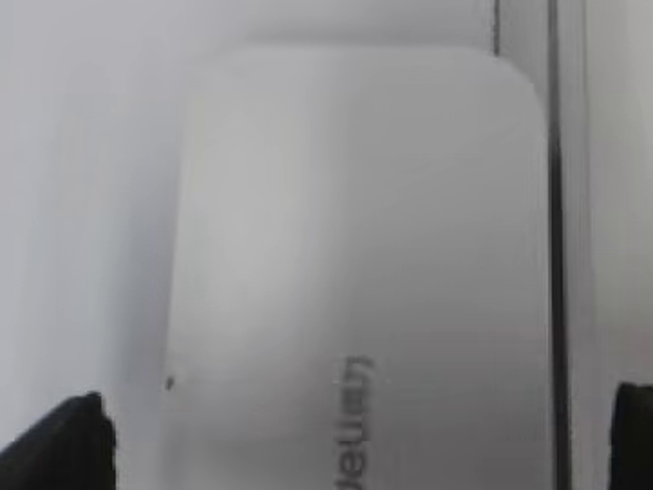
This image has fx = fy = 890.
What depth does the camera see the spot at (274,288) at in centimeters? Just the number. 14.5
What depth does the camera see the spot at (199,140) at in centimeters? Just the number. 15.5
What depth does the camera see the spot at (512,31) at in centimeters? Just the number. 17.8
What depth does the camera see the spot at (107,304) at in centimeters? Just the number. 17.6
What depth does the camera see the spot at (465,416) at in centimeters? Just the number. 13.8
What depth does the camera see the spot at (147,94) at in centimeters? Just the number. 18.3
